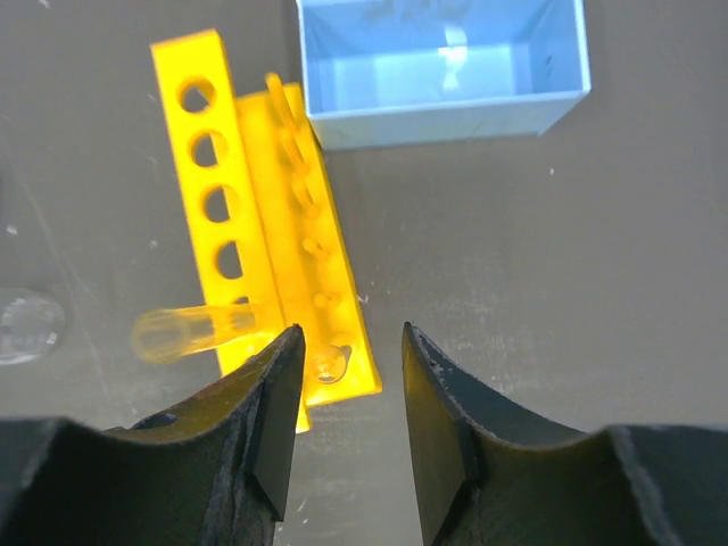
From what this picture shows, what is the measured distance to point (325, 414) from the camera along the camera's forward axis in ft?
1.06

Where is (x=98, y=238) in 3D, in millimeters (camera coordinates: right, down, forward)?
(-204, -29, 339)

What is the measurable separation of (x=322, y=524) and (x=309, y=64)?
0.31 m

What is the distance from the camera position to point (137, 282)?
335mm

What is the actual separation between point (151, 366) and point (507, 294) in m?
0.27

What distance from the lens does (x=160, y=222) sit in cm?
33.8

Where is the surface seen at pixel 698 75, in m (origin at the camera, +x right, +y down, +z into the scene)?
(0.252, -0.151, 0.332)

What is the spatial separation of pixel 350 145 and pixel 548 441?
0.954 feet

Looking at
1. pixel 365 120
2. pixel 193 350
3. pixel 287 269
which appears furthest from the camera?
pixel 287 269

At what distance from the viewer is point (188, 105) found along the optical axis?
13.57 inches

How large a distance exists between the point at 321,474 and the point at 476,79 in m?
0.31

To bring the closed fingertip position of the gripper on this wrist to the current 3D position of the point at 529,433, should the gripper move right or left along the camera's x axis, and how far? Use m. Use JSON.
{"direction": "right", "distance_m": 0.028}

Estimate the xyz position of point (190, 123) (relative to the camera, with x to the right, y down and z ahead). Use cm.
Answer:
(-9.7, -8.6, 24.7)

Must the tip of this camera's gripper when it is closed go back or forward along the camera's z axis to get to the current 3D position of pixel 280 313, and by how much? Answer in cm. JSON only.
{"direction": "forward", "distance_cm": 9.0}

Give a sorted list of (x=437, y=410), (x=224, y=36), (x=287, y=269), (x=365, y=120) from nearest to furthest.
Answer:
1. (x=437, y=410)
2. (x=365, y=120)
3. (x=287, y=269)
4. (x=224, y=36)

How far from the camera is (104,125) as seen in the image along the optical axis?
34.6 cm

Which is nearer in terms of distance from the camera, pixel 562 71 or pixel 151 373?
pixel 562 71

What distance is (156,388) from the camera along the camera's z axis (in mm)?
329

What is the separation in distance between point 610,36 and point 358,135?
213mm

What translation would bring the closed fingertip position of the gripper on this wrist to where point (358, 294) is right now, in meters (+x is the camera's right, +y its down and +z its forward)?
(0.000, -0.007, 0.180)

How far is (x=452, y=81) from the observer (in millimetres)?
333

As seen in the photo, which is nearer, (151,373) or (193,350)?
(193,350)

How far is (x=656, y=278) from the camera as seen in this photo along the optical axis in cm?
32.2

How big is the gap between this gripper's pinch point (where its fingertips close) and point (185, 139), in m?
0.17

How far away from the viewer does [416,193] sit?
1.092ft

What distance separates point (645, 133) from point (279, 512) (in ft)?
1.19

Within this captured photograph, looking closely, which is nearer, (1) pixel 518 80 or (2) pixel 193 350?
(2) pixel 193 350
